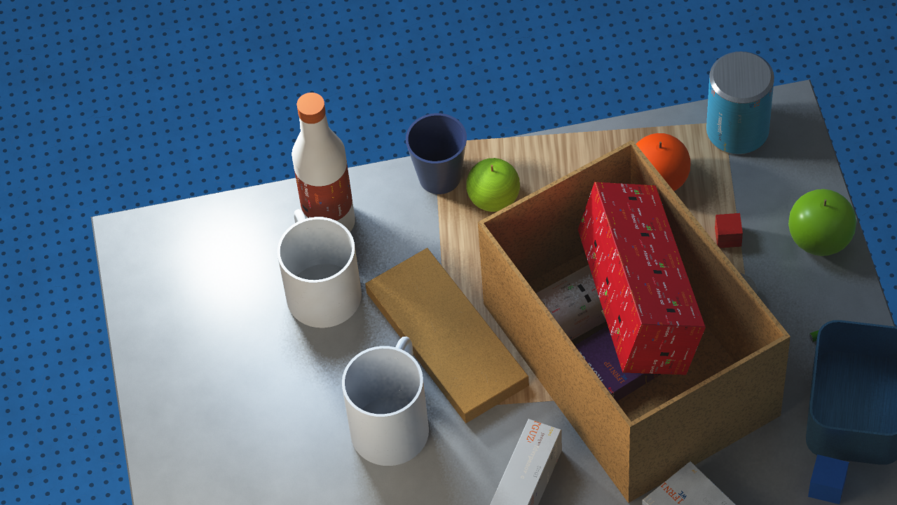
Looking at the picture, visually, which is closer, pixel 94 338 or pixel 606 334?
pixel 606 334

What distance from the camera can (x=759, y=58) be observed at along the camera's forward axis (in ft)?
9.58

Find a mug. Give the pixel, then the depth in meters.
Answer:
(319, 271), 2.918 meters

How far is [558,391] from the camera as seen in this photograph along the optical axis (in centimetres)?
277.9

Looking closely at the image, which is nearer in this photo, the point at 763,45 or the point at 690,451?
the point at 690,451

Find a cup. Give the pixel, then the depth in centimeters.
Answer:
[437, 151], 298.3 centimeters

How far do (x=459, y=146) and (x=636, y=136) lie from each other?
217 millimetres

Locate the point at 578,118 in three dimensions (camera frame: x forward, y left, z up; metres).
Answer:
(3.941, -0.202, 0.208)

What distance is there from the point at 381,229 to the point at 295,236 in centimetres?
13.3

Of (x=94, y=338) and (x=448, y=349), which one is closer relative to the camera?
(x=448, y=349)

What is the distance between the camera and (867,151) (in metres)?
3.88

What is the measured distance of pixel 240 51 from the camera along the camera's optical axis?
13.273ft

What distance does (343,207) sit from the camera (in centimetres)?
290.0

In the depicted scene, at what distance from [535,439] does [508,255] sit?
0.719 ft

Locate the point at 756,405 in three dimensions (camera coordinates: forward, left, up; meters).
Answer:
(2.732, -0.332, -0.164)

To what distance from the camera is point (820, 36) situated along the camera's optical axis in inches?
157.64

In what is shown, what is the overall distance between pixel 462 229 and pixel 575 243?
0.14 metres

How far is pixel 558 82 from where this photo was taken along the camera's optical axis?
3981 millimetres

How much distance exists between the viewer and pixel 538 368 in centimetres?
280.7
